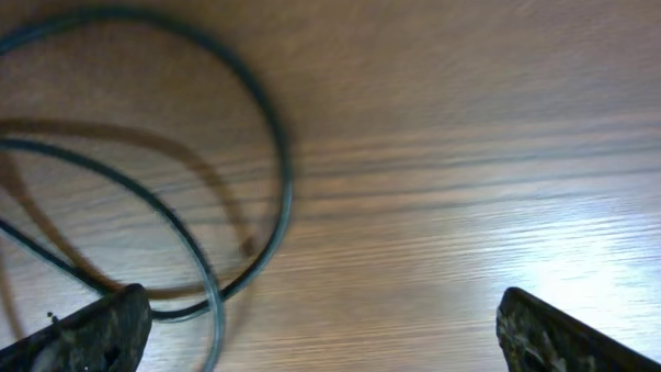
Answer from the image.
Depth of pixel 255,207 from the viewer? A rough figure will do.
about 17 centimetres
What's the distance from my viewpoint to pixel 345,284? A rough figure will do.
about 18 centimetres
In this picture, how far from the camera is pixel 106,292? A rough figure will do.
about 18 centimetres
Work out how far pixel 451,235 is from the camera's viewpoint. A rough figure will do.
about 17 centimetres
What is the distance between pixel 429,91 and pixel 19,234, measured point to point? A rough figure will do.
about 21 centimetres
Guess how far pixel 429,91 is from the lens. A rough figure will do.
about 16 centimetres
